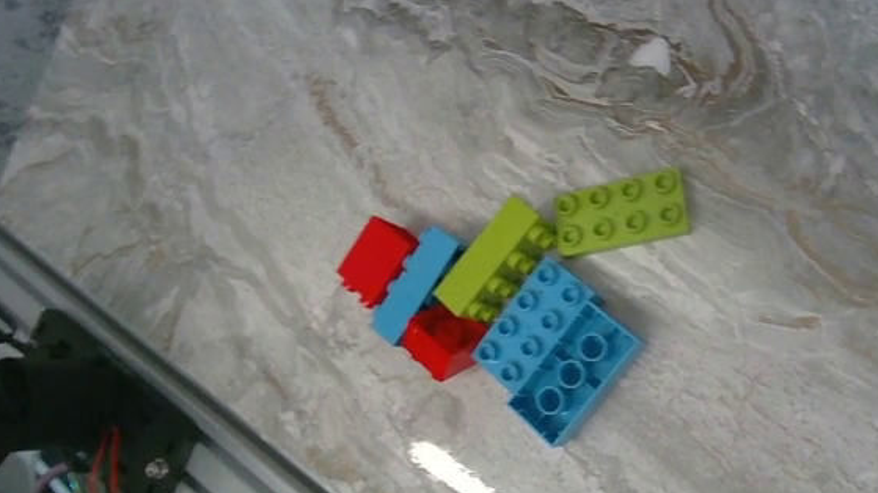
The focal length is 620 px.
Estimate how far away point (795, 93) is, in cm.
27.9
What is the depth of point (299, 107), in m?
0.408
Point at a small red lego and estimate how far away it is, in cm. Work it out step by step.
Position in the image: (374, 262)
Edge pixels: (356, 290), (396, 226)
Span in pixels = √((396 − 356)² + (290 − 226)²) = 75 px
Physical span ≈ 4.1 cm
Depth = focal length × physical span ÷ span in pixels = 620 × 4.1 ÷ 75 = 33.9 cm
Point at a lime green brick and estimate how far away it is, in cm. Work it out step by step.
Position in the image: (636, 209)
Edge pixels: (558, 226), (683, 200)
Span in pixels = √((683 − 558)² + (226 − 200)²) = 128 px
Physical span ≈ 6.1 cm
Depth = focal length × physical span ÷ span in pixels = 620 × 6.1 ÷ 128 = 29.5 cm
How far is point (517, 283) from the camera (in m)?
0.319
